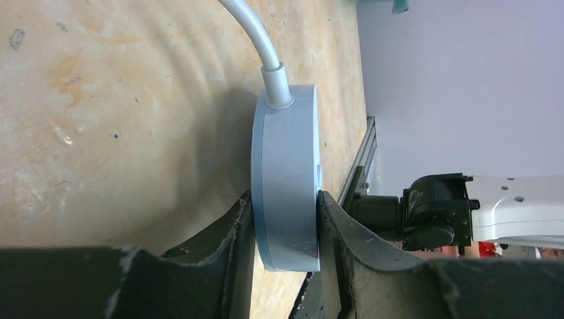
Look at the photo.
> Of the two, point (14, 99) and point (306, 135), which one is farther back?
It's point (306, 135).
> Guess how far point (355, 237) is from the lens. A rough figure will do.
Point (355, 237) sits about 3 inches away.
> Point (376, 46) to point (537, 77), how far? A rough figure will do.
Close to 12 inches.
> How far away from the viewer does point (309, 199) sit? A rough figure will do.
Roughly 5 inches from the viewpoint.
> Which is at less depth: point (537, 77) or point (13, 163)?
Point (13, 163) is the nearer one.
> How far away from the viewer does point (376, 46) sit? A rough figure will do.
24 inches, roughly.
